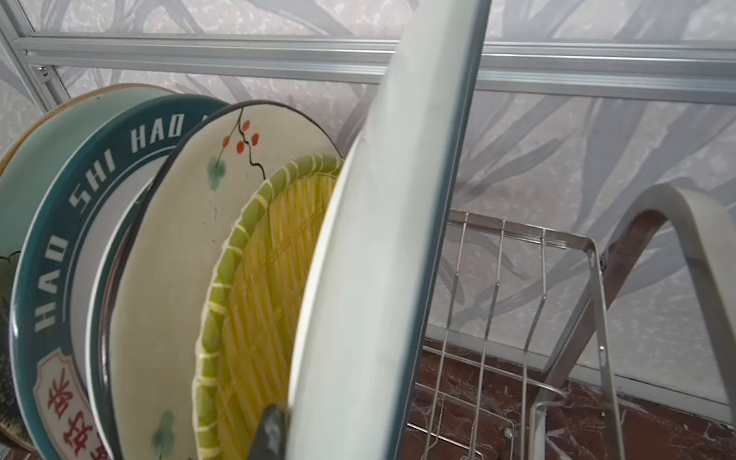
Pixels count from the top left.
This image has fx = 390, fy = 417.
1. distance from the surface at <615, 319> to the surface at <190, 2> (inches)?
23
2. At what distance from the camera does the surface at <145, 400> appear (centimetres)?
12
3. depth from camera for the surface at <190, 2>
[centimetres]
38
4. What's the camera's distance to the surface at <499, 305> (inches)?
23
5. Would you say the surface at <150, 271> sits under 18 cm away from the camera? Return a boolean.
True
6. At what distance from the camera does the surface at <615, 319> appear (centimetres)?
54
